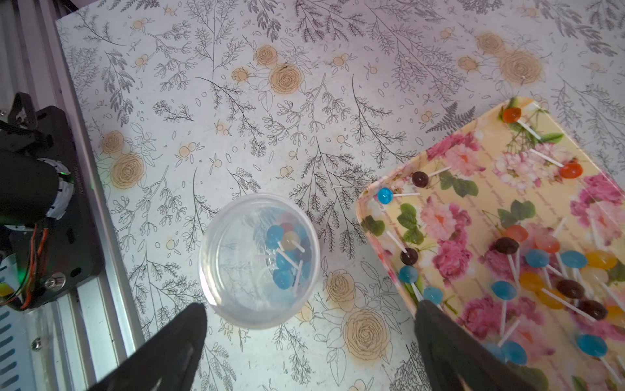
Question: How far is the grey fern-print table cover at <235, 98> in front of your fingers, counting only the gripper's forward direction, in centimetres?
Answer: 21.1 centimetres

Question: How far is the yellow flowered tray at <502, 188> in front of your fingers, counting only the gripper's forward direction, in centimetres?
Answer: 12.8 centimetres

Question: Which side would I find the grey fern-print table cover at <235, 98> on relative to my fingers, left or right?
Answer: left

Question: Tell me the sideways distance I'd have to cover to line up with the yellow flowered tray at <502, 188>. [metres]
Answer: 0.184 metres right

